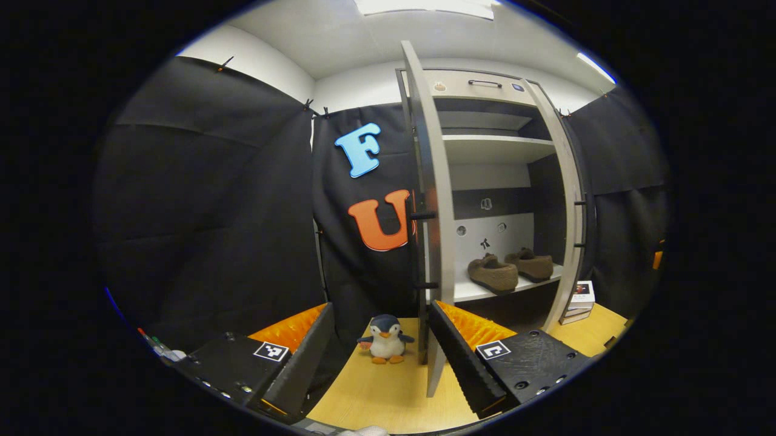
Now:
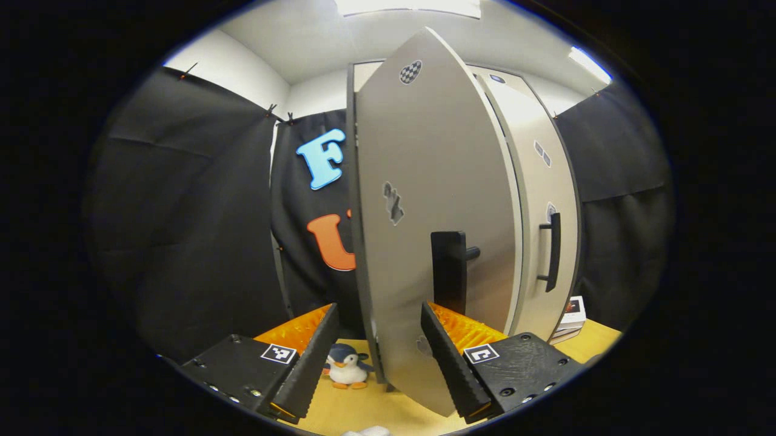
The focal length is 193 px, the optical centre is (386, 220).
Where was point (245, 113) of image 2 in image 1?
[285, 106]
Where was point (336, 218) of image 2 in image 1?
[374, 203]
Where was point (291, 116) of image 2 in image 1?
[326, 110]
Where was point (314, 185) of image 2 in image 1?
[353, 173]
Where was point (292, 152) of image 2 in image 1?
[330, 144]
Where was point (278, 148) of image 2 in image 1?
[316, 140]
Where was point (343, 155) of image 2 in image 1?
[380, 147]
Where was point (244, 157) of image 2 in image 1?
[287, 147]
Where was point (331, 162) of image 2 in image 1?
[369, 153]
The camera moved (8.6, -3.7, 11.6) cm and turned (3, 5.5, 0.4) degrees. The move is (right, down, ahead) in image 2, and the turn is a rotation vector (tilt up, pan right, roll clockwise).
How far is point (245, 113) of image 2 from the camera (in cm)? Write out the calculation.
Same point in image 1: (285, 106)
Lens distortion: too large to triangulate
Depth by eye ≈ 62.1 cm
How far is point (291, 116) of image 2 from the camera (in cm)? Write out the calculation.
Same point in image 1: (326, 110)
Lens distortion: too large to triangulate
Depth by eye ≈ 94.3 cm
